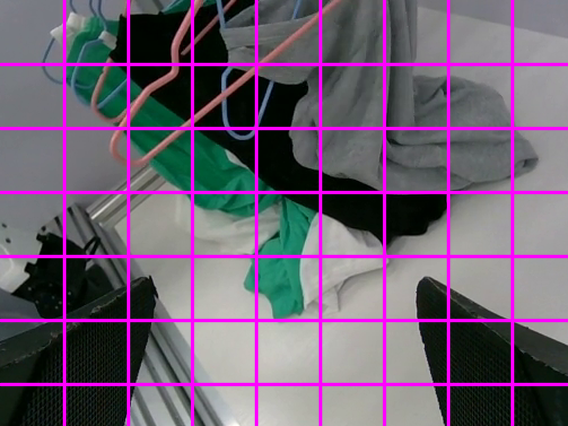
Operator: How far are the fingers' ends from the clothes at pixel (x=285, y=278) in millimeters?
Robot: I'd put it at 388 mm.
